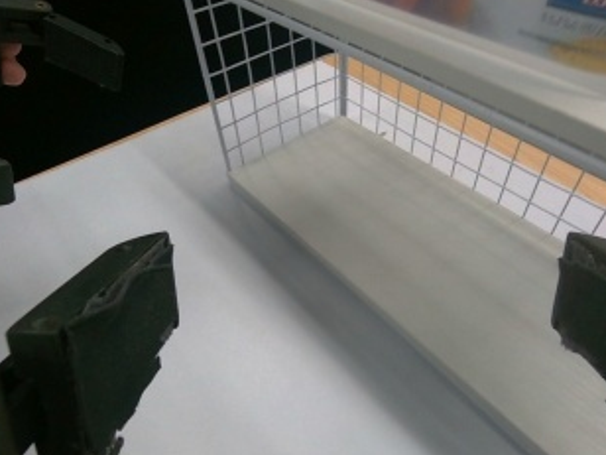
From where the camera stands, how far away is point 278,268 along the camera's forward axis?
14.11 inches

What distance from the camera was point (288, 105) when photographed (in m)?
0.528

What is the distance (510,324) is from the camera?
28.8cm

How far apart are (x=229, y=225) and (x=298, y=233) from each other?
72mm

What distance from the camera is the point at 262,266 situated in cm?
36.1

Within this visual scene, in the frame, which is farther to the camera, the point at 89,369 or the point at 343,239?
the point at 343,239

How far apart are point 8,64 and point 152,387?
0.212m

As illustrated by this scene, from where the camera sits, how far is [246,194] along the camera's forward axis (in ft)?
1.343

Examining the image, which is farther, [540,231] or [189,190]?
[189,190]

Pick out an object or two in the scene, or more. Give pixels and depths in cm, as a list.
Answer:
- large box (542, 40): 14.2 cm

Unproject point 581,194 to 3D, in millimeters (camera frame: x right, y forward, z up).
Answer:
(264, 388, 32)

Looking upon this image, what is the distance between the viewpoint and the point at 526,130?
0.144m

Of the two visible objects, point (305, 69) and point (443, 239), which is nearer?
point (443, 239)

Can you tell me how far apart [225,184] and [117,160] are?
136 millimetres

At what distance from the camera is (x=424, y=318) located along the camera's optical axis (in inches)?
11.73

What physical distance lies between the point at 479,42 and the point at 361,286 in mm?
199

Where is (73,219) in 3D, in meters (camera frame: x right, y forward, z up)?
(-0.219, 0.421, 0.008)

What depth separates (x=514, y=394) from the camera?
0.255m
